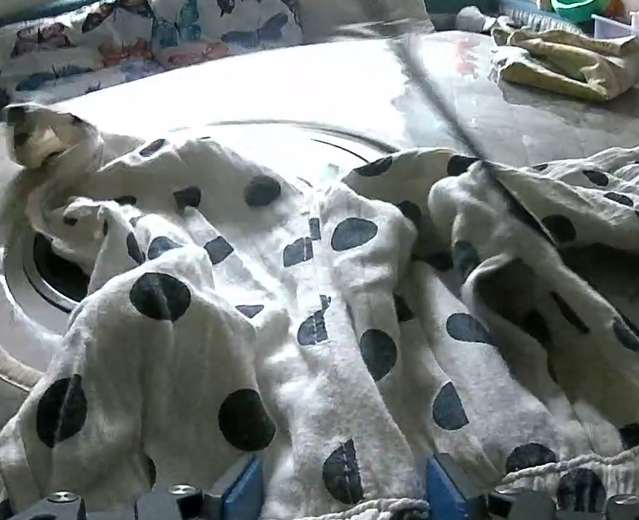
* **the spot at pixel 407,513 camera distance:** 0.12 metres
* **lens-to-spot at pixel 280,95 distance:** 0.50 metres
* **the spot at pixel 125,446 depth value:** 0.14 metres
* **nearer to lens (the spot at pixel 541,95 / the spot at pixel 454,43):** The spot at pixel 541,95
